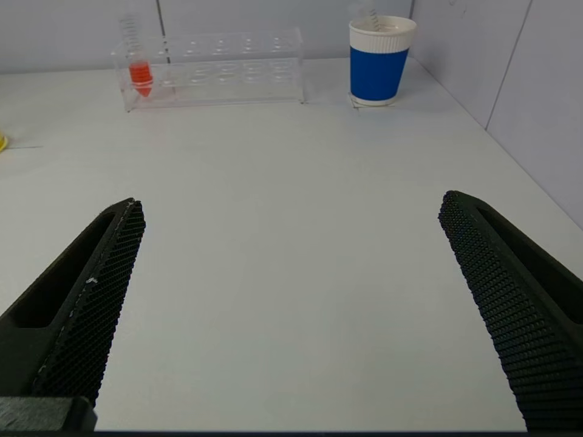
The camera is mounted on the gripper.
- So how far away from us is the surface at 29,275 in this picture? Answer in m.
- 0.284 meters
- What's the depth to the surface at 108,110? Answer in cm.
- 51.1 centimeters
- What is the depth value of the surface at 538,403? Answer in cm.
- 8.2 centimeters
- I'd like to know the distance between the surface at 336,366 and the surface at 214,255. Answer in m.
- 0.126 meters
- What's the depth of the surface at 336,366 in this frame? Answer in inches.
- 9.2 inches
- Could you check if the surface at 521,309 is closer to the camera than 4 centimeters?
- No
